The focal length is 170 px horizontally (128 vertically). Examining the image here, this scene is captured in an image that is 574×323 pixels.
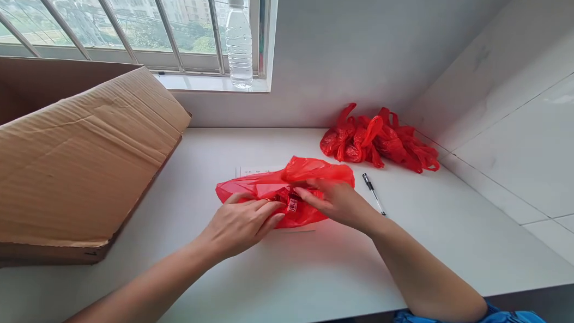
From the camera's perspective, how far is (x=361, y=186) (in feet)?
1.481

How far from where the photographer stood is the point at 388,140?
0.532 meters

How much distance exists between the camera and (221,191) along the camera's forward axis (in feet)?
0.953

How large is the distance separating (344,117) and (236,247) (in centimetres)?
56.3

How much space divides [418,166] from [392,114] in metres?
0.238

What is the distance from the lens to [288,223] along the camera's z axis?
27.0 centimetres

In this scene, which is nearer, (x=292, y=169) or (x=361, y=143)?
(x=292, y=169)

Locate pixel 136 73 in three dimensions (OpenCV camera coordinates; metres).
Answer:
(-0.280, -0.218, 0.297)

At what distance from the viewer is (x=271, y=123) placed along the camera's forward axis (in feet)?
1.943

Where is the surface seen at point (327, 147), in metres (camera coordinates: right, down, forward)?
(0.122, -0.057, 0.534)

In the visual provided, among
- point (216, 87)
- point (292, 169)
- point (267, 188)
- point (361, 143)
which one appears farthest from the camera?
point (216, 87)

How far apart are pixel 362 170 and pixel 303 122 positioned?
29.0 cm

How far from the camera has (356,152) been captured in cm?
51.4

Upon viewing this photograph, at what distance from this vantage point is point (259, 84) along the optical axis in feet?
1.765

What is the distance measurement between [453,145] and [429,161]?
5.37 inches

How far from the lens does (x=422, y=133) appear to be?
2.053 ft

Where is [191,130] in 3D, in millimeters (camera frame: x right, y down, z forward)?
(-304, -129, 526)

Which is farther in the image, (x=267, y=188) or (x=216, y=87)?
(x=216, y=87)

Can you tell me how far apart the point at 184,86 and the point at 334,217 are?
0.695 metres

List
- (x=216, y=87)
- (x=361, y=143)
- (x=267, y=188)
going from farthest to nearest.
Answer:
(x=216, y=87)
(x=361, y=143)
(x=267, y=188)

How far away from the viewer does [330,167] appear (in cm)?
24.8

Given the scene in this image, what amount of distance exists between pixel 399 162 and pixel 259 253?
48.9cm
